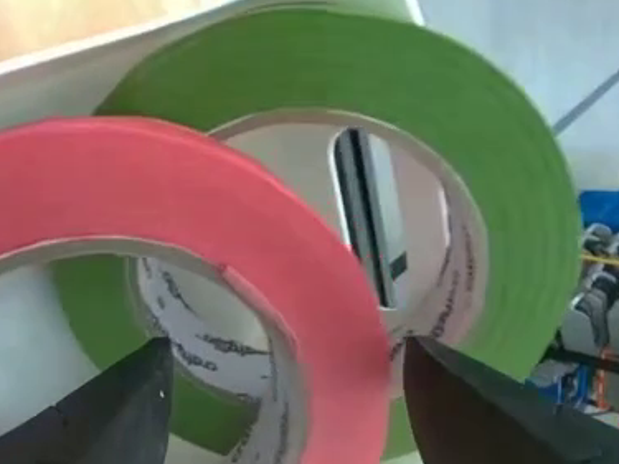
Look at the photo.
### If this photo were rotated 180 degrees, which side would the red tape roll @ [70, 182] be on, left or right?
right

### Is more or less of the red tape roll @ [70, 182] found on the photo's left half than on its right half?
more

